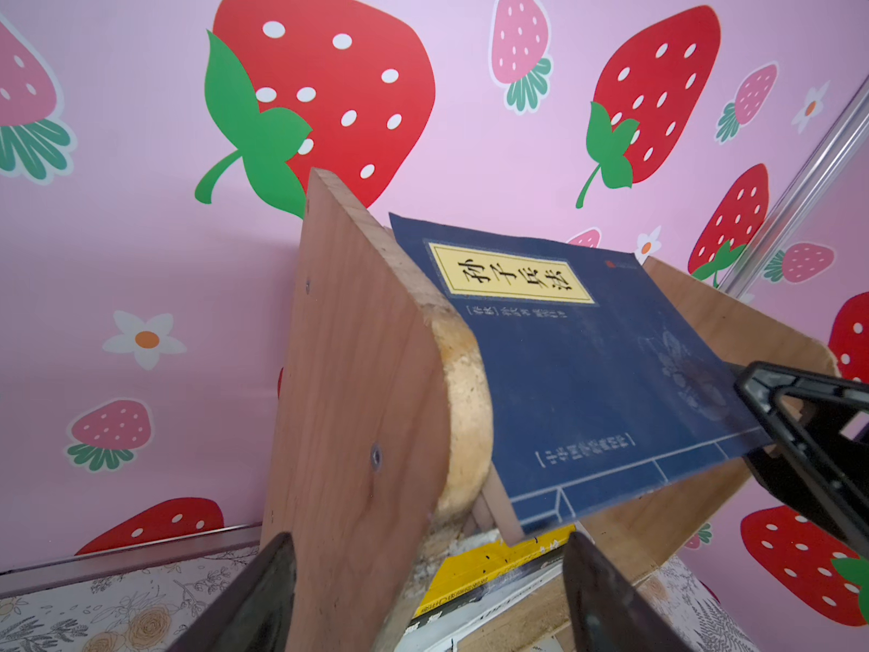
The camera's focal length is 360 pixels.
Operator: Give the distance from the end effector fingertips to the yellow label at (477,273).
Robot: about 0.113 m
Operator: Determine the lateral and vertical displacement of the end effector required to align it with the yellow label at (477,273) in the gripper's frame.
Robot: right 0.023 m, up 0.039 m
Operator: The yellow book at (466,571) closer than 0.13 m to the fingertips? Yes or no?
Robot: no
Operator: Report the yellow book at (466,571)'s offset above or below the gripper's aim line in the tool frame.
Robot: down 0.171 m
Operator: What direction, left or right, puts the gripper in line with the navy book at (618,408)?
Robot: right
